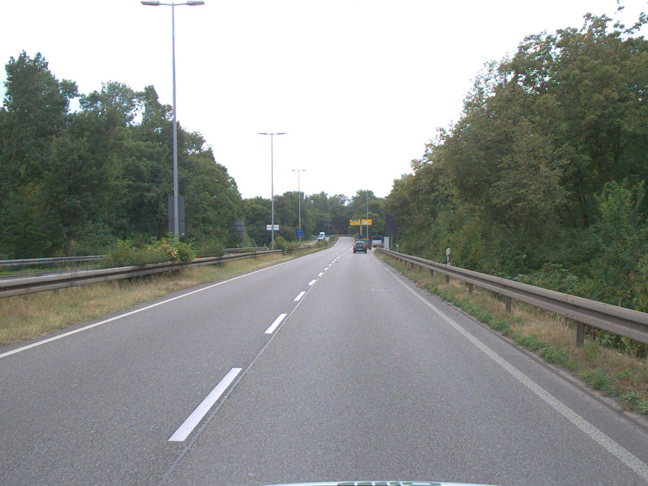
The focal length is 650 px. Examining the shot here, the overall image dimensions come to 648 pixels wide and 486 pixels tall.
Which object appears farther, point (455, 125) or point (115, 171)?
point (115, 171)

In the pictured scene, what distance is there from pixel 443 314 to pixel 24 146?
39392 mm

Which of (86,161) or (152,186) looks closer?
(86,161)

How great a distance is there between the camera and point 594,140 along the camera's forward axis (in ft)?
108

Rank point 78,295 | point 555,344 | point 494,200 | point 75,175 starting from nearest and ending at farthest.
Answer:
1. point 555,344
2. point 78,295
3. point 494,200
4. point 75,175

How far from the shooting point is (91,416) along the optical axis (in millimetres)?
5889

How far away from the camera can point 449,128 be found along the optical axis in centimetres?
2791

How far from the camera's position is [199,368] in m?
8.02

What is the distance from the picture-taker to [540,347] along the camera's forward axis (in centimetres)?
890

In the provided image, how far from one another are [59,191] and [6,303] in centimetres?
3531

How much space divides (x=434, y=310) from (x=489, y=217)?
47.7 ft

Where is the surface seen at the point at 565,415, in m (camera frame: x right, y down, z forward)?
(2.19, 1.49, 5.83)

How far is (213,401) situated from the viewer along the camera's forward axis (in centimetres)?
634

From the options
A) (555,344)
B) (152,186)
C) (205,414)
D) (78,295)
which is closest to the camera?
(205,414)

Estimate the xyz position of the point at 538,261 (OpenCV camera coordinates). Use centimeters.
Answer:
(894, 73, 2683)

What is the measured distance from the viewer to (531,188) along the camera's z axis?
24.6m

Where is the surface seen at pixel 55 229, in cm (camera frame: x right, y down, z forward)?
(-1966, -91, 4888)

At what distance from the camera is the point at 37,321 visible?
37.5 feet

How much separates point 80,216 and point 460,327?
42.2 metres

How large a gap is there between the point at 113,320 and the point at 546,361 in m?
8.28

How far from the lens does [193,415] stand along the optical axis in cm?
585

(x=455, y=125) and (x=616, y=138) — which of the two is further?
(x=616, y=138)

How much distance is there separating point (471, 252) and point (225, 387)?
2955 cm
